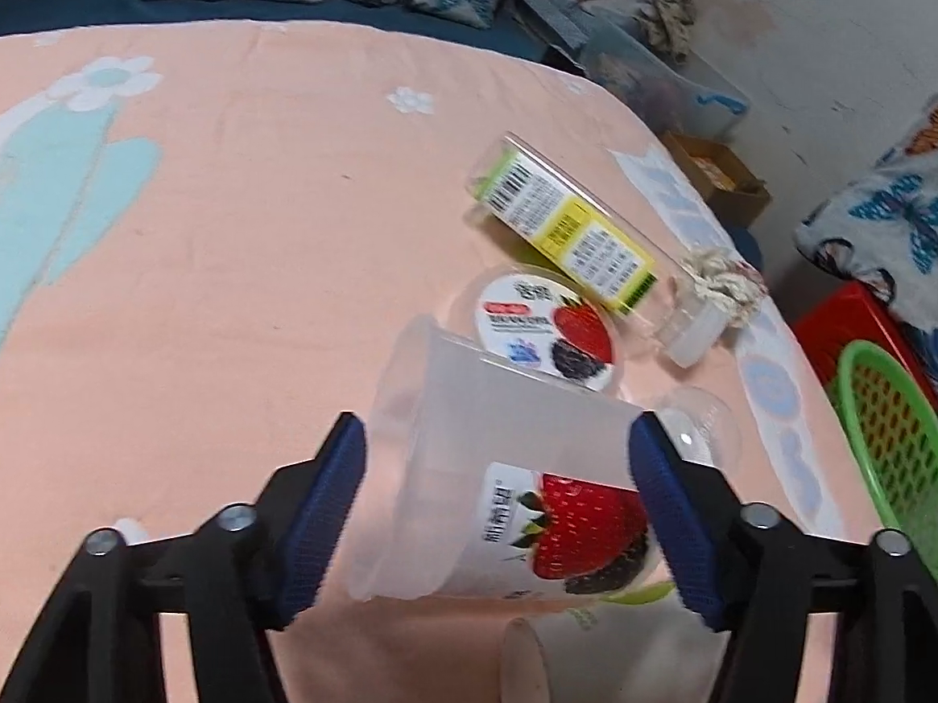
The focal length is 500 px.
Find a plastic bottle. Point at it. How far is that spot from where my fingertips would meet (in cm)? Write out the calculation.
Where the fingertips would meet: pixel (492, 424), depth ≈ 13.1 cm
Plastic bottle: pixel (605, 253), depth ≈ 25.3 cm
Ahead = object depth - fingertip depth = 25.3 - 13.1 = 12.2 cm
Right of the fingertips ≈ 5.8 cm
Down from the fingertips ≈ -5.6 cm
Distance = √(ahead² + right² + down²) = √(12.2² + 5.8² + (-5.6)²) = 14.6 cm
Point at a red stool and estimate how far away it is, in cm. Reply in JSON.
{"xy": [850, 315], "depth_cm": 66.0}
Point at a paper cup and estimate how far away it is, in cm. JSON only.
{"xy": [605, 678], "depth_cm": 11.0}
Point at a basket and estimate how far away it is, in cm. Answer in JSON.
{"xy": [899, 446], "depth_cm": 43.0}
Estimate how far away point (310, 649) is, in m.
0.130
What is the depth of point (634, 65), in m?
1.098
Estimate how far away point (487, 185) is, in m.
0.269
